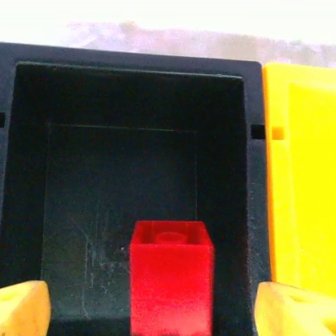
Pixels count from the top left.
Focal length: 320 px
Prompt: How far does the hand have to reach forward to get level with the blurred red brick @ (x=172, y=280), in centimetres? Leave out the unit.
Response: 2.2

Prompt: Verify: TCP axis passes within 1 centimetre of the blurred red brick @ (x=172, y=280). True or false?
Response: False

